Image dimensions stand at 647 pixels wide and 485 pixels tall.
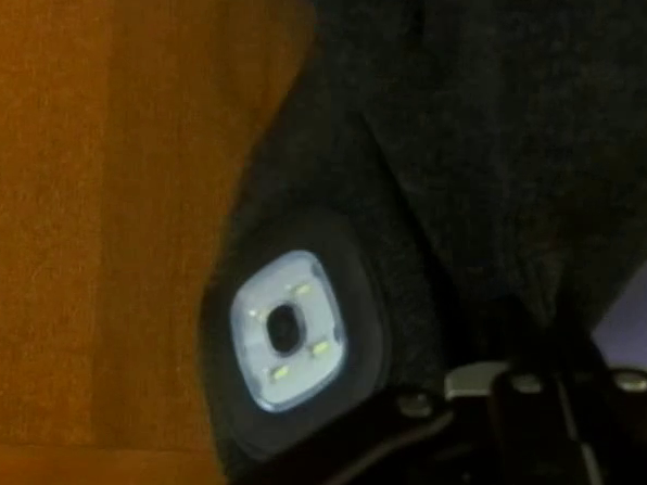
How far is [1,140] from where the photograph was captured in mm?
432

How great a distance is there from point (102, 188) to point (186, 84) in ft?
0.334

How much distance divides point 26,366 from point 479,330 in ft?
0.935

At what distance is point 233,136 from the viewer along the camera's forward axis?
522 millimetres

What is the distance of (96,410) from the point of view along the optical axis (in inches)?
15.49

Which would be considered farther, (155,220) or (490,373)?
(155,220)

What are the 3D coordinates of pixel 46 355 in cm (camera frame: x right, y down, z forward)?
(-13.2, 5.4, 39.3)

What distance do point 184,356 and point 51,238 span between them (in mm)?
91

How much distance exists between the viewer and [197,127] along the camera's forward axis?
1.673ft

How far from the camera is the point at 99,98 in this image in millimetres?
477

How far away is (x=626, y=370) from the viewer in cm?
12.8

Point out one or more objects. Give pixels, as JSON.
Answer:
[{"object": "gathered cloth", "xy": [534, 75]}]

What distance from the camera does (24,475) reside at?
0.361 metres

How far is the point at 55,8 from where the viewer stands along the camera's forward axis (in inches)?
19.10

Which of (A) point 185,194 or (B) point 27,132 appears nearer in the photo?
(B) point 27,132

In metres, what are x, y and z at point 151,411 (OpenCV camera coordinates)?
(-0.086, 0.086, 0.408)

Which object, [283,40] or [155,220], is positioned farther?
[283,40]

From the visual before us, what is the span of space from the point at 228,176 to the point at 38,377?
0.177 meters
